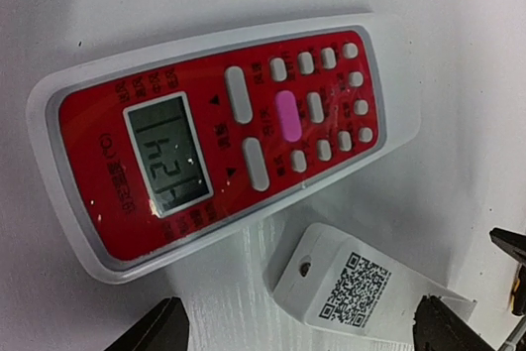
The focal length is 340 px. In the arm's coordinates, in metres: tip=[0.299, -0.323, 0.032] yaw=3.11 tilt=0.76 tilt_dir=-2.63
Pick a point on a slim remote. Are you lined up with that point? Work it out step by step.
Slim remote: at (349, 286)
Spot straight below the gripper: (255, 290)
Error right in the image ≈ 0.024 m
Error up in the image ≈ 0.003 m
Image right, in the arm's axes = (cos(yaw), sin(yaw)) = (cos(3.11), sin(3.11)) = (-1.000, 0.032)
Image up, in the arm's axes = (-sin(yaw), cos(yaw)) = (-0.032, -1.000)
Move = error right × image right + error up × image up = 0.024 × (-1.000, 0.032) + 0.003 × (-0.032, -1.000) = (-0.024, -0.002) m
Target = tip + move = (0.299, -0.323) + (-0.024, -0.002) = (0.275, -0.325) m
Length of the move = √((-0.024)² + (-0.002)²) = 0.024 m
Lined up (within 0.02 m)? 0.024 ≥ 0.02, so no
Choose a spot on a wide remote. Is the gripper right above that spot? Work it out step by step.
Wide remote: at (220, 142)
Spot straight below the gripper: (255, 290)
Error right in the image ≈ -0.019 m
Error up in the image ≈ 0.054 m
Image right, in the arm's axes = (cos(yaw), sin(yaw)) = (cos(3.11), sin(3.11)) = (-1.000, 0.032)
Image up, in the arm's axes = (-sin(yaw), cos(yaw)) = (-0.032, -1.000)
Move = error right × image right + error up × image up = -0.019 × (-1.000, 0.032) + 0.054 × (-0.032, -1.000) = (0.017, -0.055) m
Target = tip + move = (0.299, -0.323) + (0.017, -0.055) = (0.316, -0.378) m
Length of the move = √(0.017² + (-0.055)²) = 0.058 m
Lined up (within 0.02 m)? 0.058 ≥ 0.02, so no
